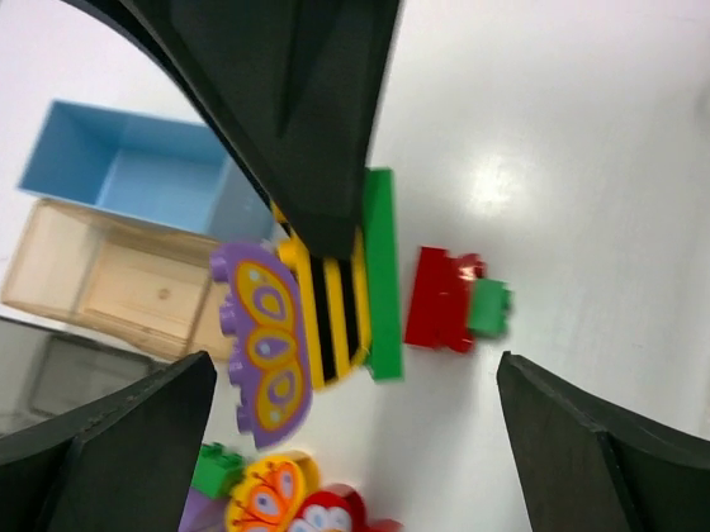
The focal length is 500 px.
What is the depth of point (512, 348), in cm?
32.4
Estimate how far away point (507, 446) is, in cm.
31.3
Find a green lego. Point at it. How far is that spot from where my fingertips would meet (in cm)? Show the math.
Where the fingertips would meet: pixel (353, 366), depth ≈ 14.9 cm
Green lego: pixel (384, 360), depth ≈ 15.1 cm
Forward = object depth - fingertip depth = 15.1 - 14.9 = 0.2 cm
Right of the fingertips ≈ 0.9 cm
Down from the fingertips ≈ -0.2 cm
Total distance = sqrt(forward^2 + right^2 + down^2) = sqrt(0.2^2 + 0.9^2 + (-0.2)^2) = 0.9 cm
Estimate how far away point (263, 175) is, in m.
0.125
